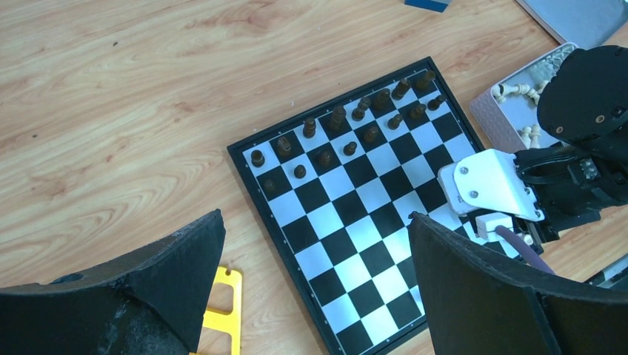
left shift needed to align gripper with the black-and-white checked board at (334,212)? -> No.
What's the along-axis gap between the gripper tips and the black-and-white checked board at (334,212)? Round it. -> About 0.14 m.
